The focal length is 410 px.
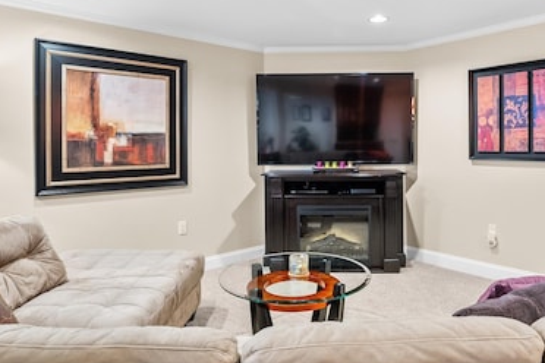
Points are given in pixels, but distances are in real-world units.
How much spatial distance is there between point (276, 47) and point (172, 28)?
3.50 feet

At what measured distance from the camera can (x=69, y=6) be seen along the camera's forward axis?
3.27 m

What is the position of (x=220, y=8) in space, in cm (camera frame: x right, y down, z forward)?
(-39, -134, 315)

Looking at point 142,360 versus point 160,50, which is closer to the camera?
point 142,360

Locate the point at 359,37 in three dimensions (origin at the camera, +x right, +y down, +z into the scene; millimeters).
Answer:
(851, -1406, 3838)

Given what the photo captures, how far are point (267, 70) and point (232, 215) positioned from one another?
1.56 meters

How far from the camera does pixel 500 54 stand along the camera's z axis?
3382mm

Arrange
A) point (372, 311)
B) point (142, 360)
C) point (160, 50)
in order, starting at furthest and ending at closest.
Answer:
point (160, 50) > point (372, 311) > point (142, 360)

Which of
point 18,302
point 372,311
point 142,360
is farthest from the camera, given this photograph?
point 372,311

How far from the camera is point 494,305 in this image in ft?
3.87

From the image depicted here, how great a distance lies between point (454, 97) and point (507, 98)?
52 centimetres

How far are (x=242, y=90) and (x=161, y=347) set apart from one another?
11.6 ft

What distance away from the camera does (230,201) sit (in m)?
4.32

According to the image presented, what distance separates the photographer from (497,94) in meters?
3.41

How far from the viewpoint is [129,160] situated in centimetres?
373

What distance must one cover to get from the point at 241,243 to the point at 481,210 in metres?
2.40

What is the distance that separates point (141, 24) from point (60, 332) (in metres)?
3.15

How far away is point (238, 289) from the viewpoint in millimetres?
2296

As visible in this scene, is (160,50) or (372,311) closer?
(372,311)

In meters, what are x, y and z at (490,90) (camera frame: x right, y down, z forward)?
(1.97, -0.83, 3.46)

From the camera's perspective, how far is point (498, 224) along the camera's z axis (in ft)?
11.6

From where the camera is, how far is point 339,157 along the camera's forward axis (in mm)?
4141

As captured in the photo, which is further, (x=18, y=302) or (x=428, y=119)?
(x=428, y=119)
